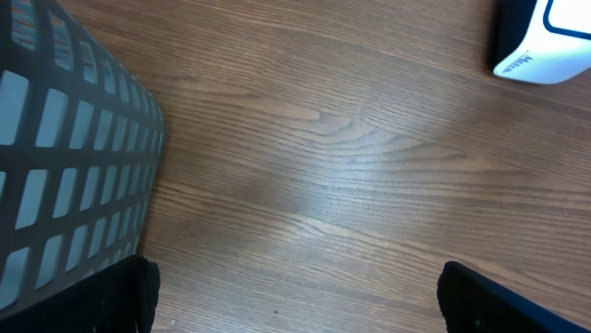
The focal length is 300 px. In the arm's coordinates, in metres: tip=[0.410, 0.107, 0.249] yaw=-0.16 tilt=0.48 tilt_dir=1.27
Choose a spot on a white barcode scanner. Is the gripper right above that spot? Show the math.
White barcode scanner: at (540, 55)
Spot straight below the gripper: (279, 200)
Error right in the image: about 0.269 m
Error up in the image: about 0.158 m
Image right, in the arm's axes = (cos(yaw), sin(yaw)) = (cos(-0.16), sin(-0.16)) = (0.987, -0.159)
Image up, in the arm's axes = (-sin(yaw), cos(yaw)) = (0.159, 0.987)
Move = error right * image right + error up * image up = 0.269 * (0.987, -0.159) + 0.158 * (0.159, 0.987) = (0.291, 0.113) m
New position = tip + move = (0.410, 0.107) + (0.291, 0.113) = (0.701, 0.220) m
Distance to move = sqrt(0.291^2 + 0.113^2) = 0.312 m
Lined up (within 0.02 m)? 0.312 >= 0.02, so no
